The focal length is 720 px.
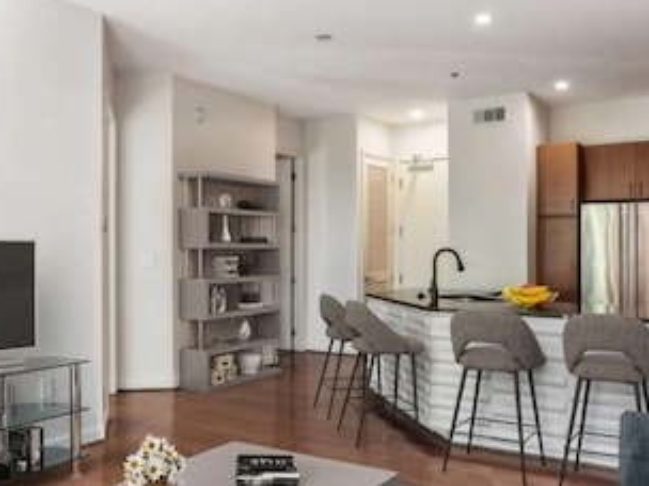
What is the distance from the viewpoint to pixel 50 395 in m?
4.32

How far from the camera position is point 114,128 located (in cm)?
623

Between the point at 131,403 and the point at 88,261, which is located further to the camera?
the point at 131,403

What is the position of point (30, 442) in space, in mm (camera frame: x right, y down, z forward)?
(-1595, 1080, 3822)

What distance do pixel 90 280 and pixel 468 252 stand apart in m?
4.07

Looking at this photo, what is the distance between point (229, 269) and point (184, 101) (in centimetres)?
163

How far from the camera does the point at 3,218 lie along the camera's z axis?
4.04m

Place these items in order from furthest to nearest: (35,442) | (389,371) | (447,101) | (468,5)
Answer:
(447,101) → (389,371) → (468,5) → (35,442)

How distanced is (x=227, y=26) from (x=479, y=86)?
282 cm

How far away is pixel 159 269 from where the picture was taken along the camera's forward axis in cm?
634

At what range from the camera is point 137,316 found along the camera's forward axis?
20.8 feet

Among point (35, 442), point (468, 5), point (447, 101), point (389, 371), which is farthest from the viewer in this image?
point (447, 101)

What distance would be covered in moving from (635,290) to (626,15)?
287cm

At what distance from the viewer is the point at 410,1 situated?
14.7ft

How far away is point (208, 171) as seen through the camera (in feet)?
21.6

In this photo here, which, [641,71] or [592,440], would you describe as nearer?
[592,440]

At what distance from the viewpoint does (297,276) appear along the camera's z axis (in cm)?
848

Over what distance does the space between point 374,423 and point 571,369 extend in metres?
1.73

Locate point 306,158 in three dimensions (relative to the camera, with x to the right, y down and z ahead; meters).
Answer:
(-0.23, -1.01, 8.52)

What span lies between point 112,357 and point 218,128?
93.2 inches

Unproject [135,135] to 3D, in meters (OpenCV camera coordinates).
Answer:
(-1.70, -0.97, 6.31)

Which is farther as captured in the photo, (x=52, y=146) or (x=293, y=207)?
(x=293, y=207)

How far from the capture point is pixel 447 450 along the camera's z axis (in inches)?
169
